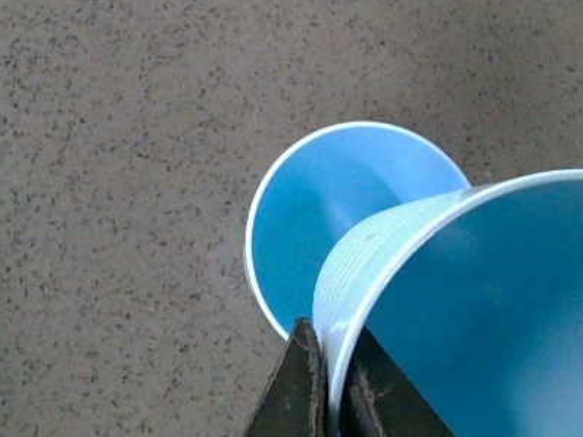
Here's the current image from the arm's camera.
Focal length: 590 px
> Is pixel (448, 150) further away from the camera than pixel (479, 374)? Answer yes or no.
Yes
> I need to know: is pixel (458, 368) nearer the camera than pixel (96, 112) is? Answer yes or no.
Yes
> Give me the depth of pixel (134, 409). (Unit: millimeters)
227 millimeters
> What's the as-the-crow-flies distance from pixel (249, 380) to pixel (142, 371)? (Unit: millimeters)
43 millimeters
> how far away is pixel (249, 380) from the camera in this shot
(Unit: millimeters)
239 millimeters
